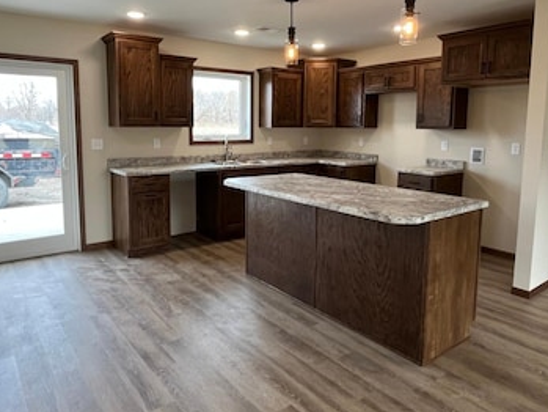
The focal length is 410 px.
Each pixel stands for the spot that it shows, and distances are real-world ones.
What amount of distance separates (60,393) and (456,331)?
2365 mm

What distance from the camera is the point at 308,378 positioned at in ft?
7.97

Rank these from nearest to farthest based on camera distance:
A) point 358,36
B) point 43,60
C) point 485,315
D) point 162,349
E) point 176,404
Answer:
point 176,404, point 162,349, point 485,315, point 43,60, point 358,36

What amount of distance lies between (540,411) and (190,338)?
1997 millimetres

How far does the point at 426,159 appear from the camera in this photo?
206 inches

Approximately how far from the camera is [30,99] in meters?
4.08

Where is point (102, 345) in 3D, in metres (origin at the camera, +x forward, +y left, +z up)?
(2.73, 1.11, -0.88)

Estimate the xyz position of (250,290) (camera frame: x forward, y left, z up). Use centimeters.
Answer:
(361, 21, -69)

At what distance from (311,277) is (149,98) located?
2.69m

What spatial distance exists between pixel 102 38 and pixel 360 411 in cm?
420

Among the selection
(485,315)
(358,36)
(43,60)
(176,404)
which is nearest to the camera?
(176,404)

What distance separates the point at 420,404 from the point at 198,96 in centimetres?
432

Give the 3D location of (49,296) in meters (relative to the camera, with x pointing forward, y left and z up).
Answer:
(3.42, 1.84, -0.72)

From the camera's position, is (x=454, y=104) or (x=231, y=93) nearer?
(x=454, y=104)

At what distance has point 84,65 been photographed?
424 centimetres

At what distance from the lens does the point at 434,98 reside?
467 centimetres

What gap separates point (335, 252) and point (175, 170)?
2361 mm

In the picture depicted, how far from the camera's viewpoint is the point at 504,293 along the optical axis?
3647 millimetres

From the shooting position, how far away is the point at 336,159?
614cm

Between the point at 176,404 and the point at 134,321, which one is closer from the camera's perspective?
the point at 176,404

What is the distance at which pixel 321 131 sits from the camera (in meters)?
6.48

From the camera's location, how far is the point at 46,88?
4148mm

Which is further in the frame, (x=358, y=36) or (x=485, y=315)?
(x=358, y=36)
